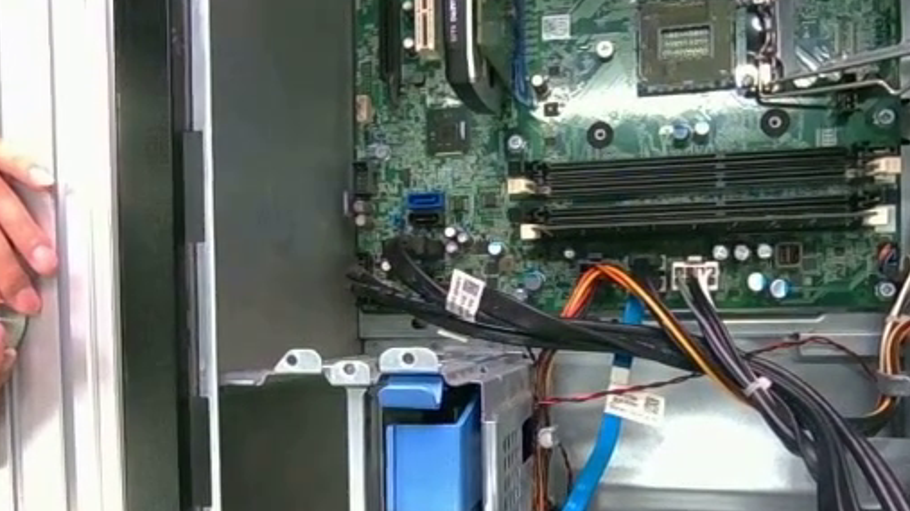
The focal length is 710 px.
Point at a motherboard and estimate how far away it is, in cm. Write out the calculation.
Location: (580, 95)
Endpoints: (356, 103), (901, 103)
Apparent size = 901 - 356 = 545 px
True size ~ 24.5 cm
Depth = focal length * true size / apparent size = 710 * 24.5 / 545 = 31.9 cm
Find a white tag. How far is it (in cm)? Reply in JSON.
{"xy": [643, 409], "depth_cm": 28.3}
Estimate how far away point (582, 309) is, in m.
0.290
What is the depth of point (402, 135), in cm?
34.9
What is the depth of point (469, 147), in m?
0.341
